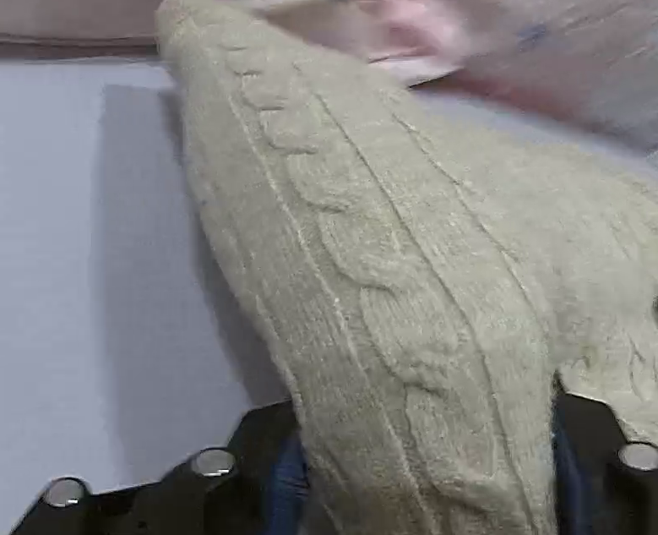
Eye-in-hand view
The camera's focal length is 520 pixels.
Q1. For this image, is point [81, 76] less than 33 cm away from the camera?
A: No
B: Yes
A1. B: Yes

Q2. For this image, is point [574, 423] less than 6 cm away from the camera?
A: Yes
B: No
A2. B: No

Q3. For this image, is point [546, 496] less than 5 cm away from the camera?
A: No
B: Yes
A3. A: No

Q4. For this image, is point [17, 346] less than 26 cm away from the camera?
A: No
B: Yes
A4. B: Yes

